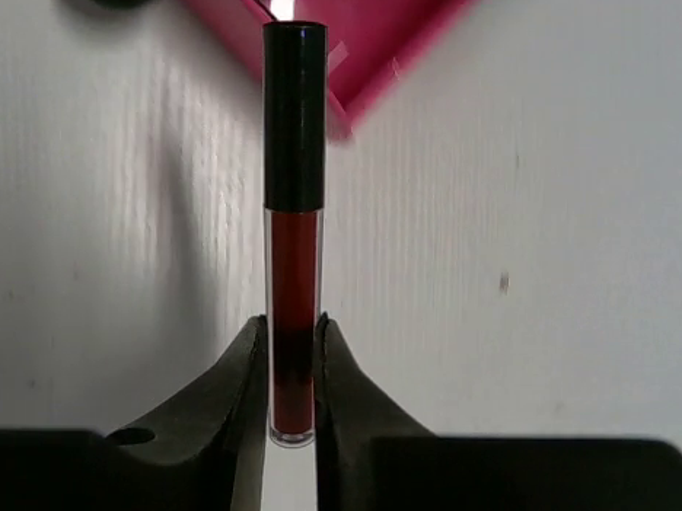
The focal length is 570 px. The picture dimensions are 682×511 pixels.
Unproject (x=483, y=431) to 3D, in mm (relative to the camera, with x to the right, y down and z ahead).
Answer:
(66, 82, 266)

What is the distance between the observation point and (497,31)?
0.254m

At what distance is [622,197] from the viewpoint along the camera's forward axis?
289 mm

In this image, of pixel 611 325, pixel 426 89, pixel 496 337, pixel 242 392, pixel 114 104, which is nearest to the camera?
pixel 242 392

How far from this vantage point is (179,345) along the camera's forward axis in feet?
0.686

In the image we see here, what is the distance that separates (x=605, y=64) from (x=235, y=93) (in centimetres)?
18.2

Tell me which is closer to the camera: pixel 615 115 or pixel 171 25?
pixel 171 25

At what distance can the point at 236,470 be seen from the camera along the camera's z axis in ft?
0.257

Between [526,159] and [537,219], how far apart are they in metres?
0.028

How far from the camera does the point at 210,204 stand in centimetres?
21.1

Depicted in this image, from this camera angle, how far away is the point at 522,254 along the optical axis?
10.53 inches

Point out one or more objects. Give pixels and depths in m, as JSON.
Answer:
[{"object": "lipstick tube", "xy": [295, 188], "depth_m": 0.119}]

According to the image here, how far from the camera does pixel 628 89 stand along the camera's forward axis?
286 millimetres

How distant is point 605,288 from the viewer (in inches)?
11.37

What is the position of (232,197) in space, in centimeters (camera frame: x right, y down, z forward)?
(-4.1, -2.2, 21.4)

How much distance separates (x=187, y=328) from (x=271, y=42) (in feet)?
0.424

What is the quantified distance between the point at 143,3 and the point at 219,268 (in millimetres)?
93

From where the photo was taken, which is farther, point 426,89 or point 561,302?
point 561,302
